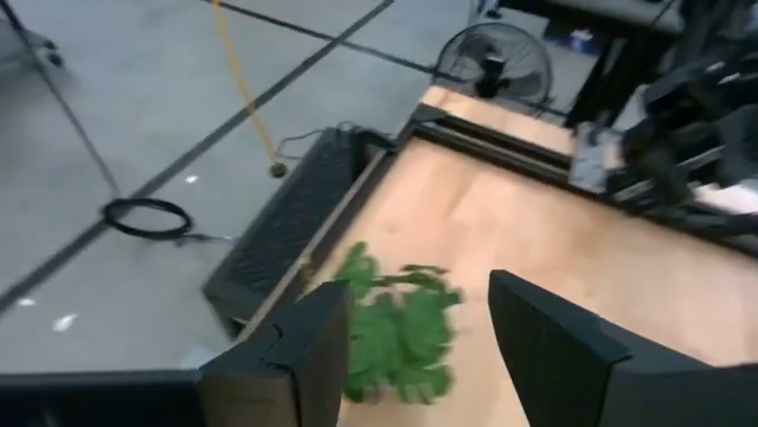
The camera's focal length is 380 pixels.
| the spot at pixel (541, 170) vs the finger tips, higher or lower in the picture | higher |
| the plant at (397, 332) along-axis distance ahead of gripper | 17 cm |
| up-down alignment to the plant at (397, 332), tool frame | 14 cm down |
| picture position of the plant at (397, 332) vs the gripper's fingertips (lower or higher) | lower |
